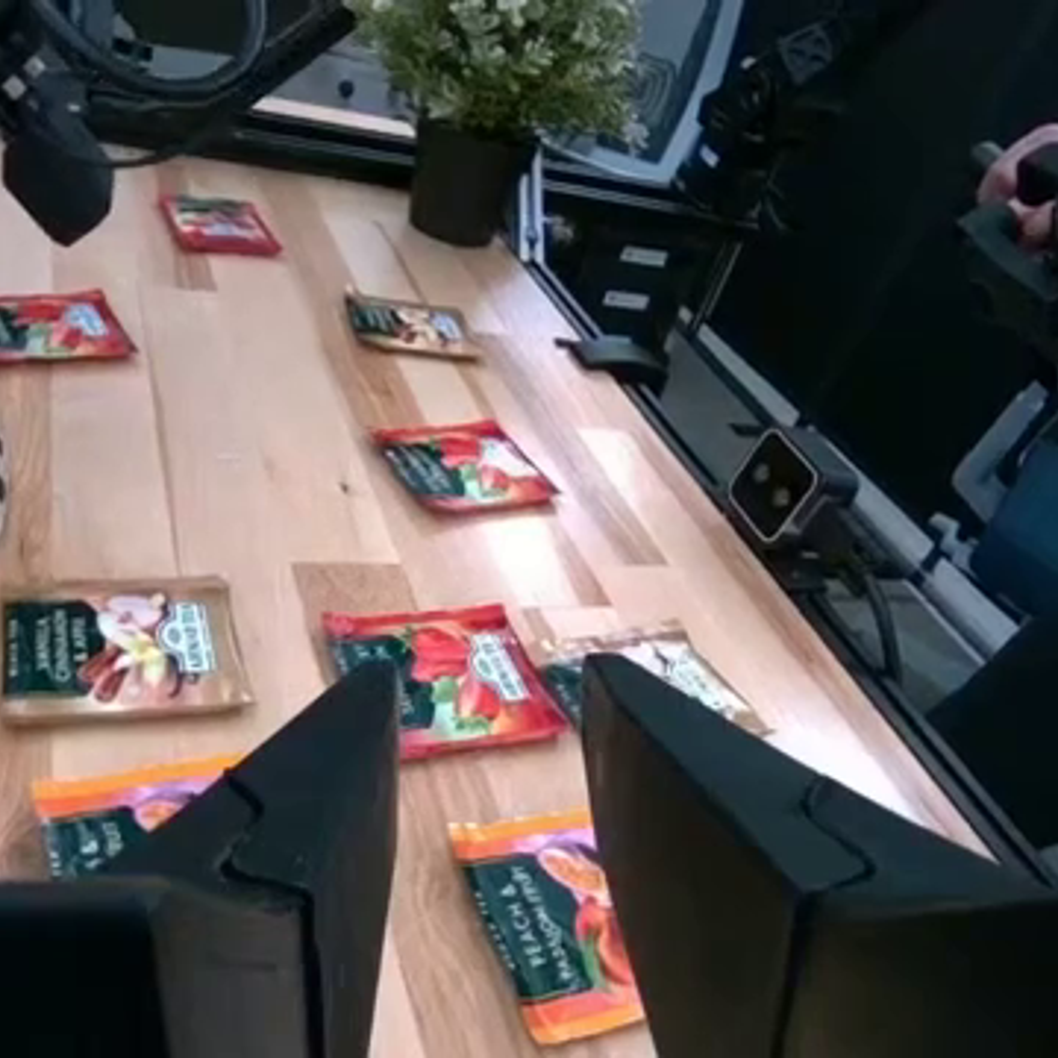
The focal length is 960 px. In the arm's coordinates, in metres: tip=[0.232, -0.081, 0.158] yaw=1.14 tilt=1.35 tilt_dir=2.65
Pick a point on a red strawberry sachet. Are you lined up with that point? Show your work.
Red strawberry sachet: pixel (474, 703)
Spot straight below the gripper: below the image
Gap right in the image ≈ 0.051 m
Gap up in the image ≈ 0.165 m
Image right, in the arm's axes = (cos(yaw), sin(yaw)) = (cos(1.14), sin(1.14)) = (0.418, 0.909)
Image up, in the arm's axes = (-sin(yaw), cos(yaw)) = (-0.909, 0.418)
Move = gap right × image right + gap up × image up = 0.051 × (0.418, 0.909) + 0.165 × (-0.909, 0.418) = (-0.129, 0.115) m
Goal = tip + move = (0.232, -0.081) + (-0.129, 0.115) = (0.103, 0.034) m
Distance to move = √((-0.129)² + 0.115²) = 0.173 m
Lined up (within 0.02 m)? 0.173 ≥ 0.02, so no
